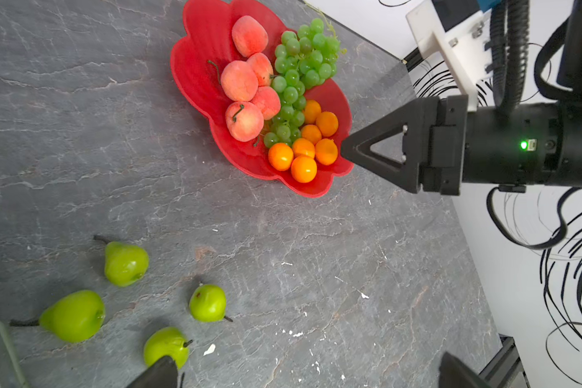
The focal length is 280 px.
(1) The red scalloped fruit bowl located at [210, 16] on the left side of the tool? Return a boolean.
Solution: true
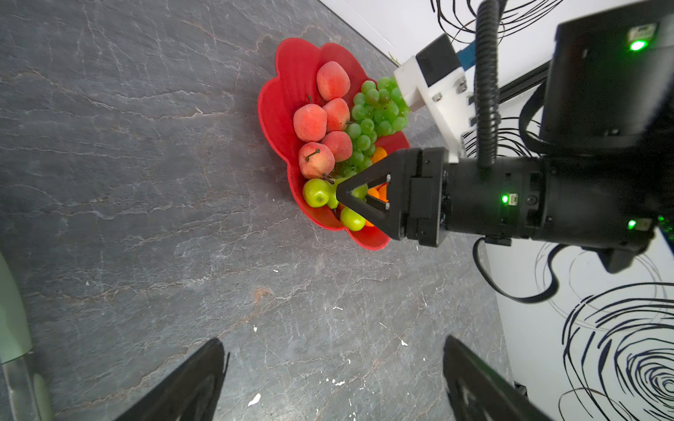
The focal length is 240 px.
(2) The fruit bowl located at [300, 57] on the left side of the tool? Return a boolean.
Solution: true
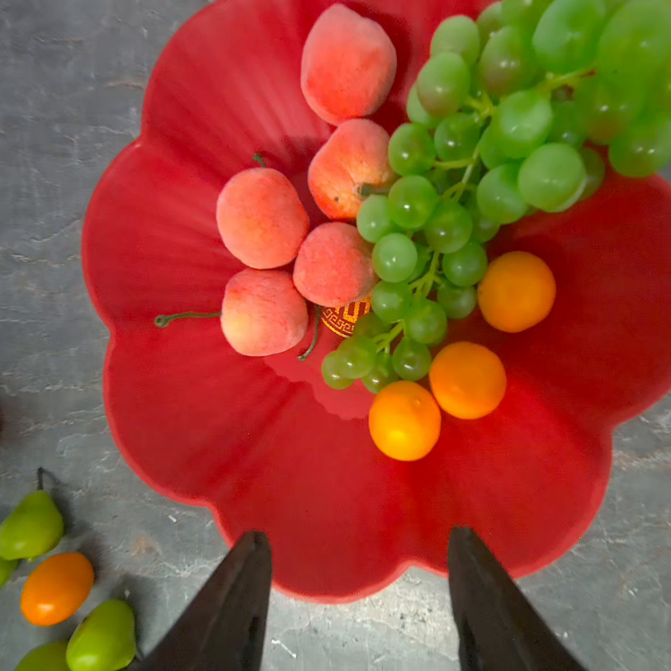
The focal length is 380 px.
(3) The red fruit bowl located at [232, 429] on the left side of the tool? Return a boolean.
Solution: true
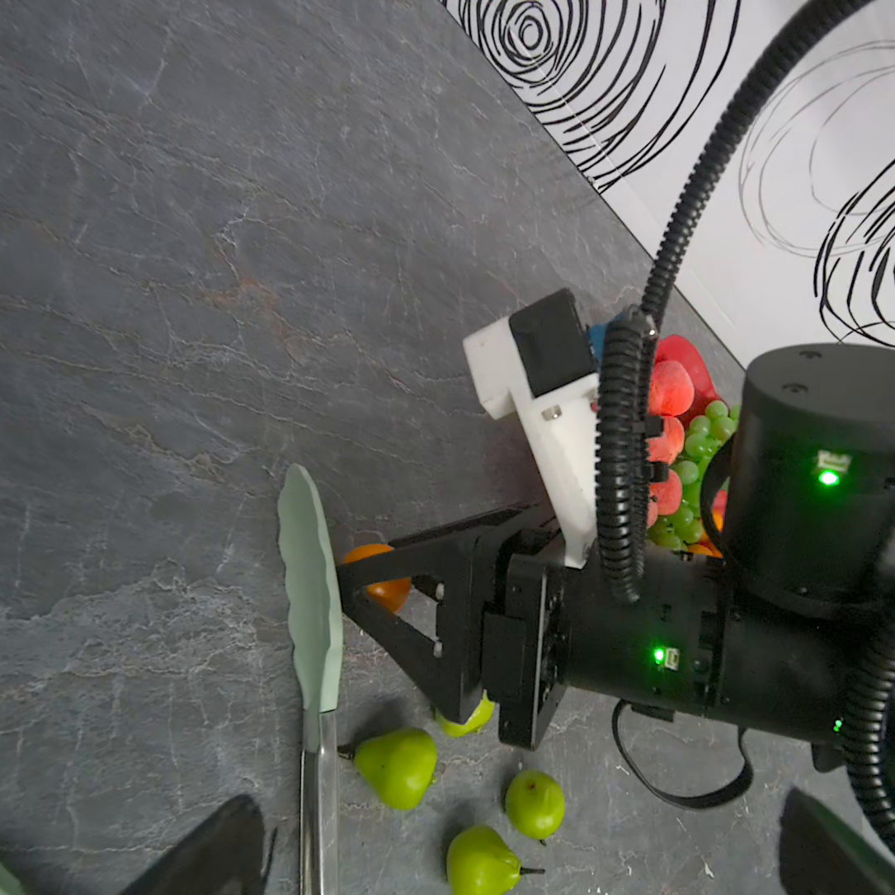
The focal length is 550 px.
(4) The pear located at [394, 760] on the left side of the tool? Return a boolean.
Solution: true
